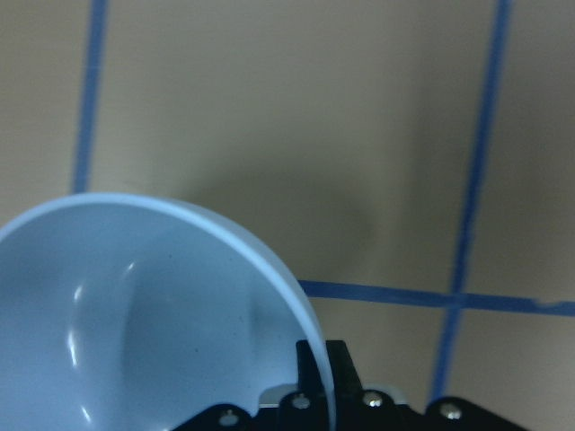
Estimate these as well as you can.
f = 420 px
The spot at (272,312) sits 0.180 metres from the camera.
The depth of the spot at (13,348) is 0.151 metres.
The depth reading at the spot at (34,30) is 0.244 metres.
